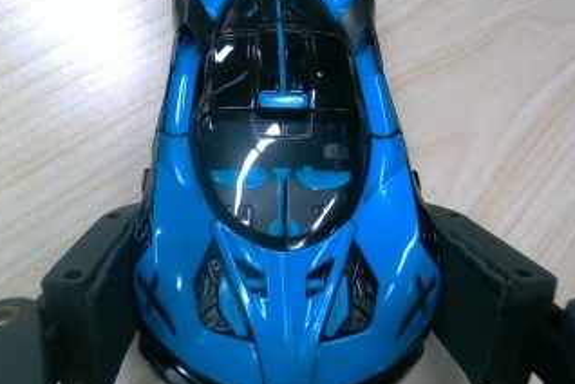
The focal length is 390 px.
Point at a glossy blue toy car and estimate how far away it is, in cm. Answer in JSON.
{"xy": [286, 272], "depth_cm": 7.4}
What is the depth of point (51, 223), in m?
0.114
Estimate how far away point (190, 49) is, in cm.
9.9
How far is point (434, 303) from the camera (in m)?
0.075
